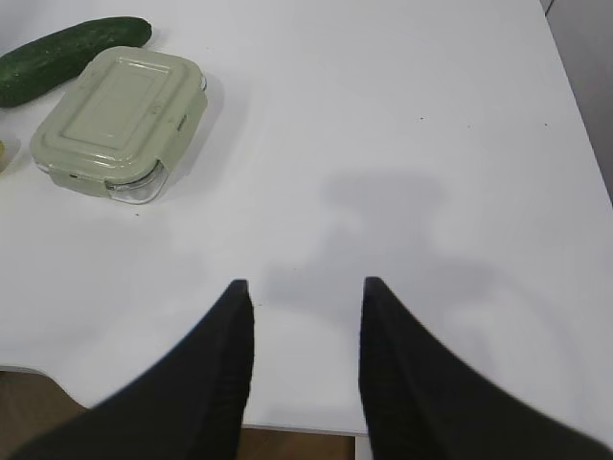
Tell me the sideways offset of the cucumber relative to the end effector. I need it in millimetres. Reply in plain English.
The horizontal offset in the image from the tool tip to the cucumber is 234 millimeters to the left.
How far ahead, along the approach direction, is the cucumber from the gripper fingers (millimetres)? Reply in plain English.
Depth-wise, along the approach, the cucumber lies in front of the fingers by 367 millimeters.
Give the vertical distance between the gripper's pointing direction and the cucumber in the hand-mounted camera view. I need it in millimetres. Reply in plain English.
Viewed through the wrist-mounted camera, the cucumber is displaced vertically from the gripper's boresight by 17 millimeters up.
